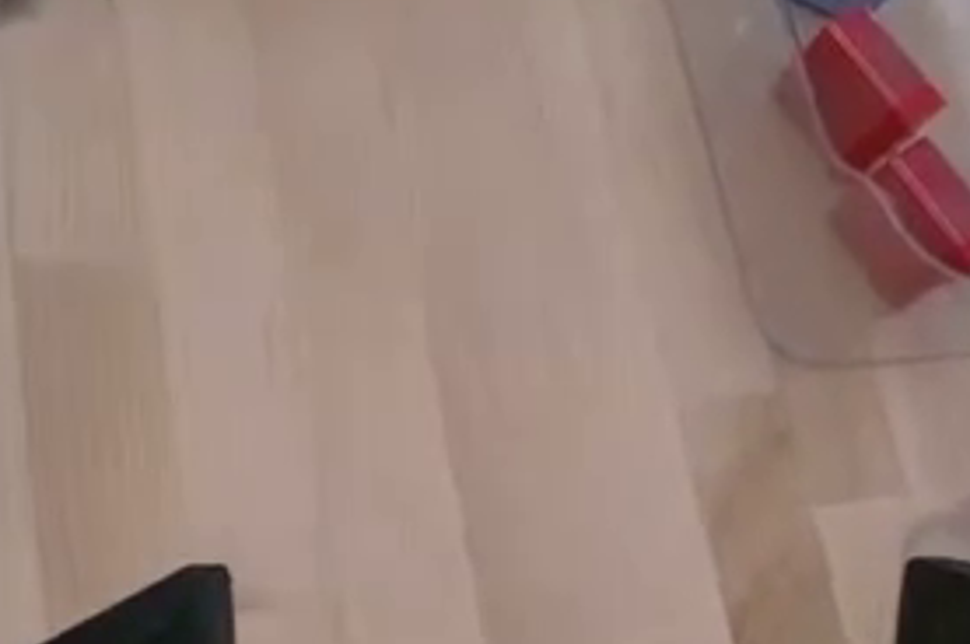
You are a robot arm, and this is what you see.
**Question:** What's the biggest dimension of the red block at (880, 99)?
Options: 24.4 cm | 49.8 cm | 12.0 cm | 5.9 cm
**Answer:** 5.9 cm

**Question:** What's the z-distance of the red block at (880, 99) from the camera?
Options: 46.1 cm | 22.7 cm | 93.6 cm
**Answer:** 46.1 cm

